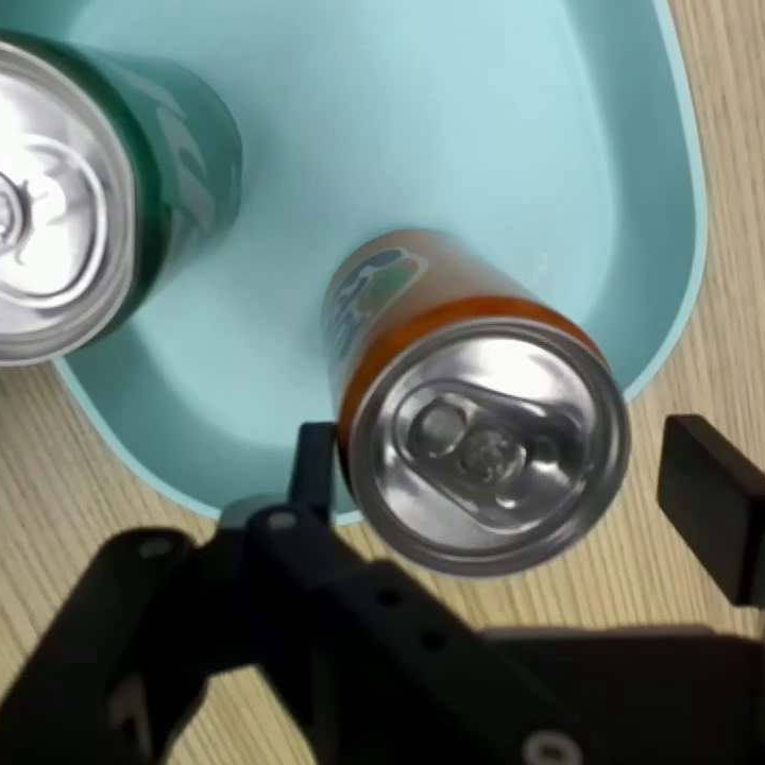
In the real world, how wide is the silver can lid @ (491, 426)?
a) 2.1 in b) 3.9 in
a)
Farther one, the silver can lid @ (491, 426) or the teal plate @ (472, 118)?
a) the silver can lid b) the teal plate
b)
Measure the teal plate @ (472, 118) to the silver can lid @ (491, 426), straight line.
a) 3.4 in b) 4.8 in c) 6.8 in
b)
